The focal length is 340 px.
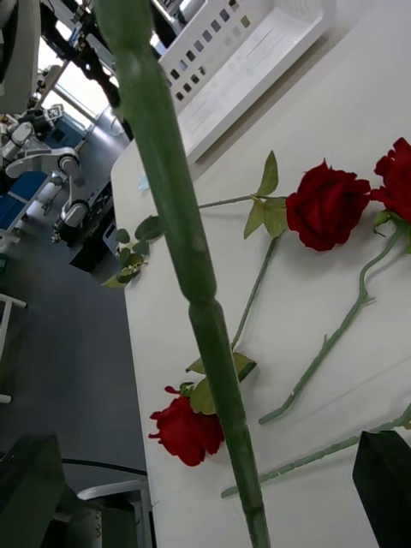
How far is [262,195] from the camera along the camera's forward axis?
41.8 cm

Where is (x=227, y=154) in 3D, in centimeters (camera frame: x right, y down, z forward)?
(4.7, -21.5, 59.9)

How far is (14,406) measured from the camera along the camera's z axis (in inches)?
100.77

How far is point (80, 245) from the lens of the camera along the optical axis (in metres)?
2.503

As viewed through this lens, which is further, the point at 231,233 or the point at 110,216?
the point at 110,216

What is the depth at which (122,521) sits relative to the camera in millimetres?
565

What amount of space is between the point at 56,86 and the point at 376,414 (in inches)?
192.15

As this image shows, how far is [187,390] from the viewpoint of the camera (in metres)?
0.370

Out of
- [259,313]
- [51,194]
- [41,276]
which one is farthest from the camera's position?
[51,194]

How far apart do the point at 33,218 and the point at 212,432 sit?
495.5cm

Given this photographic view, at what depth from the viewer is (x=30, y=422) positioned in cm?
228.7

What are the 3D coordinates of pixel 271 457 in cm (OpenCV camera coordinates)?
(6.7, 17.6, 32.2)

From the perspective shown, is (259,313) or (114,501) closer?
(259,313)

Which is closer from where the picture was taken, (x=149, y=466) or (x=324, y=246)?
(x=324, y=246)

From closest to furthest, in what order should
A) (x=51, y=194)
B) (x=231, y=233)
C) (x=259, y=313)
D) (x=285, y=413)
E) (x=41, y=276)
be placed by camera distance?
1. (x=285, y=413)
2. (x=259, y=313)
3. (x=231, y=233)
4. (x=41, y=276)
5. (x=51, y=194)

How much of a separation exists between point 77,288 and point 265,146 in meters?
2.405

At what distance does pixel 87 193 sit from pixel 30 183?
188.2 centimetres

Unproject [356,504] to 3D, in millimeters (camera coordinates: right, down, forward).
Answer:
(122, 180, 261)

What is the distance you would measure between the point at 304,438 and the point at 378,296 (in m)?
0.150

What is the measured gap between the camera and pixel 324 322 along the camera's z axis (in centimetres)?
34.4

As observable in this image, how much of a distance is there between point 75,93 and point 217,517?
4.870 meters

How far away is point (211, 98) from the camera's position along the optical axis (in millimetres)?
727

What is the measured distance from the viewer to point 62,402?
2106 millimetres
